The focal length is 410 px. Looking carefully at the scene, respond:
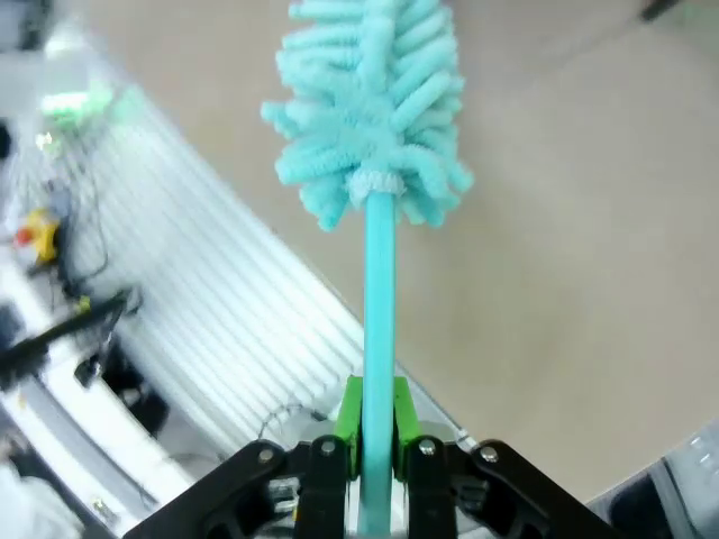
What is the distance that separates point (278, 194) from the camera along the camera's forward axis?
384 millimetres

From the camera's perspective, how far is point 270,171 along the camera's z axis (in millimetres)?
378

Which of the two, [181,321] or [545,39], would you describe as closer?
[545,39]

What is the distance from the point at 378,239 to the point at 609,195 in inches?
10.28

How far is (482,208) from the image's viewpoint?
1.053 feet

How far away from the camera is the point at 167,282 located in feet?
2.124

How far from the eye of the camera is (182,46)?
1.196 feet

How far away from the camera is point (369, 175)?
4.66 inches

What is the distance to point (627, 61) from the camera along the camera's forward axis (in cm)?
23.5

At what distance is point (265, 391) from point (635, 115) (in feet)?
2.121

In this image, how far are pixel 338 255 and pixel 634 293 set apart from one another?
10.69 inches

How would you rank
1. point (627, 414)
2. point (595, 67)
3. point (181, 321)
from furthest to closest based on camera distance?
point (181, 321) > point (627, 414) > point (595, 67)

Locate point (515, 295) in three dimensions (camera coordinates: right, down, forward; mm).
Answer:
(142, 12, 335)

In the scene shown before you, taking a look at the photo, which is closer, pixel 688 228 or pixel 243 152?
pixel 688 228

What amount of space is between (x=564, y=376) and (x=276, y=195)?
324 millimetres

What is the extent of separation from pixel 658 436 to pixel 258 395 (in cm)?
60.4

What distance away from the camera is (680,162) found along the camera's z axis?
24.4 cm

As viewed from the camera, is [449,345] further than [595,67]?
Yes

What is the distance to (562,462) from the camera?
14.53 inches

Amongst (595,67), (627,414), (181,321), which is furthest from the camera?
(181,321)

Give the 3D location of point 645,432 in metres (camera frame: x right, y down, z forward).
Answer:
(0.303, 0.155, 0.323)

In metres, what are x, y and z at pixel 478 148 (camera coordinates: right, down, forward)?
(0.102, -0.107, 0.306)

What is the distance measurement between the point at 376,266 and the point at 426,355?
0.284 metres
